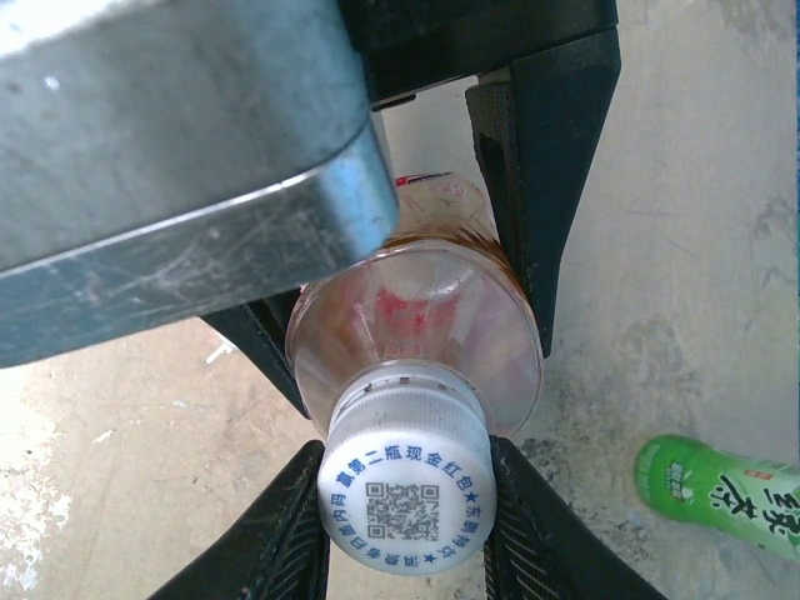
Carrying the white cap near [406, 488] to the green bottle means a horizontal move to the right in the frame.
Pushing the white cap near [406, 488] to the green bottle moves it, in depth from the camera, farther
